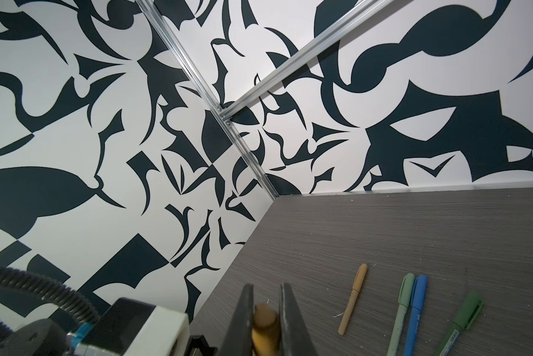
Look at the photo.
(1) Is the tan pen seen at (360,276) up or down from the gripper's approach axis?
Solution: Down
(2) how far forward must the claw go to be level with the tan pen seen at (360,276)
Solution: 22.2 cm
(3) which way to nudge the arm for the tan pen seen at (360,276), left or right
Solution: Right
